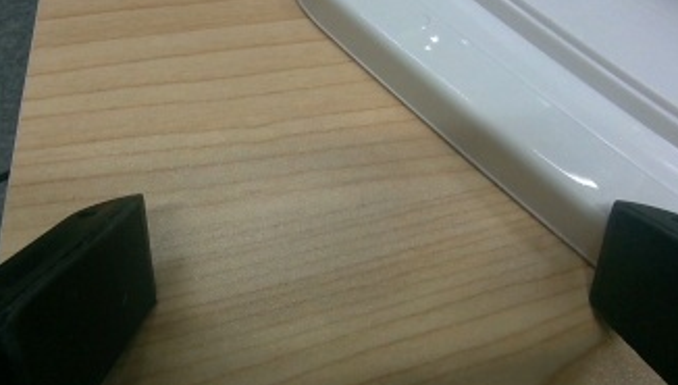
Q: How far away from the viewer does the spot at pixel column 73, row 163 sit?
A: 112mm
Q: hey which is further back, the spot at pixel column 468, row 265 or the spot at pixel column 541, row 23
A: the spot at pixel column 541, row 23
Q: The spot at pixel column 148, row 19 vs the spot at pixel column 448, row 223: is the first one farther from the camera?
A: yes
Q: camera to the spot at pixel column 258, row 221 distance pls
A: 108mm
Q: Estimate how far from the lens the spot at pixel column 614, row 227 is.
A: 84mm
